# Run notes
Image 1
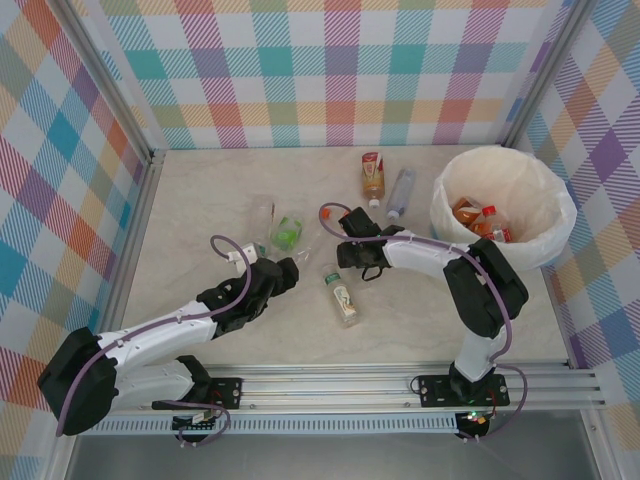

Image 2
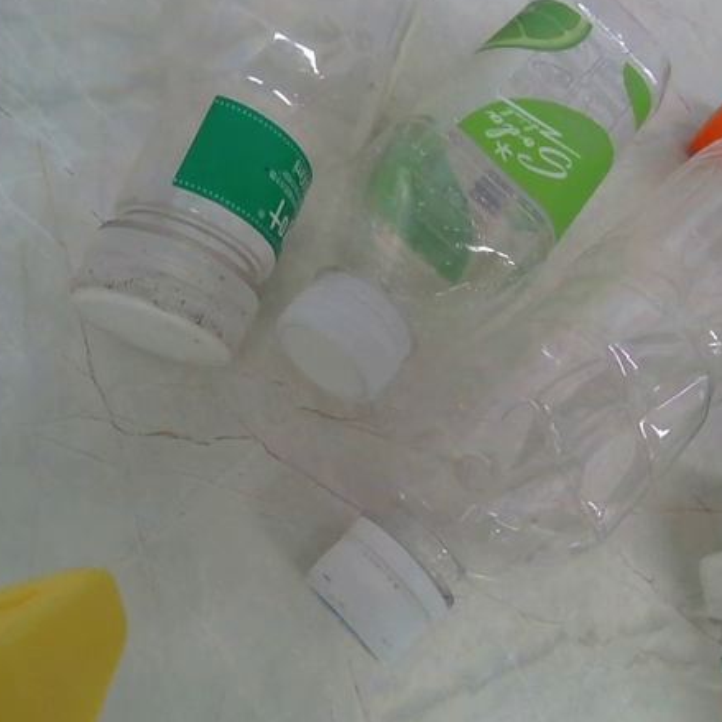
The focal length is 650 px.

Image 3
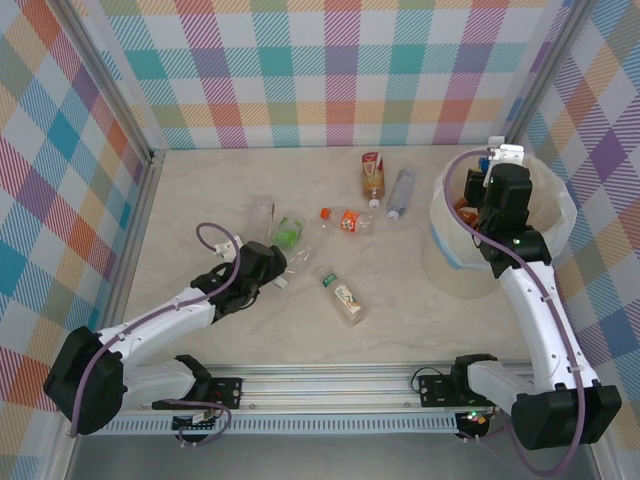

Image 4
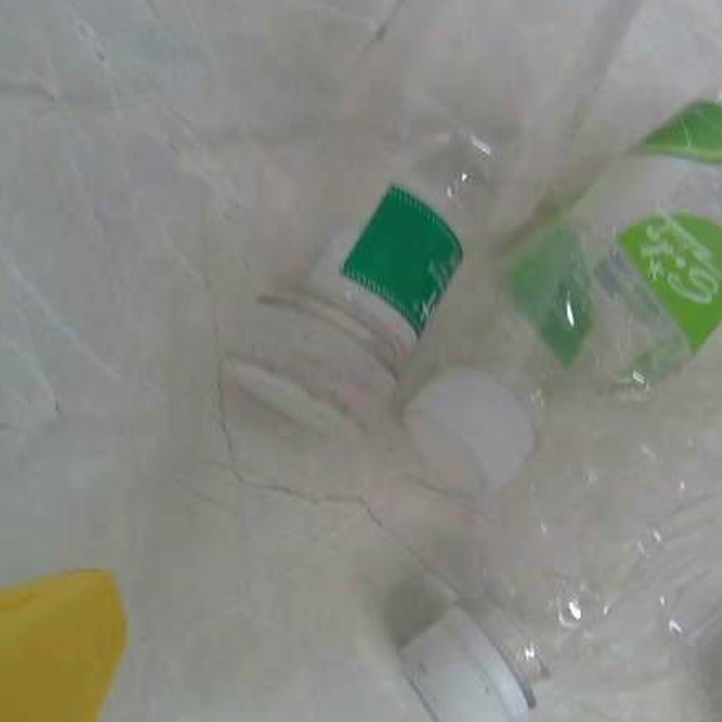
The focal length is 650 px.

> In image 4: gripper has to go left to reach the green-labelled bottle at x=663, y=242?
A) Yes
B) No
B) No
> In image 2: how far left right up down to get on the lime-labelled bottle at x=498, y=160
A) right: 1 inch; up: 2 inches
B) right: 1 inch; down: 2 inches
A) right: 1 inch; up: 2 inches
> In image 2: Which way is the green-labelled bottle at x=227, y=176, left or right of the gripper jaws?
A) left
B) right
A) left
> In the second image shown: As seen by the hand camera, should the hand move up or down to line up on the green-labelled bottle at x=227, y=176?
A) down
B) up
B) up
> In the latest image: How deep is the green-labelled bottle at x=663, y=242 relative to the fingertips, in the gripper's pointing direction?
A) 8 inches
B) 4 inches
B) 4 inches
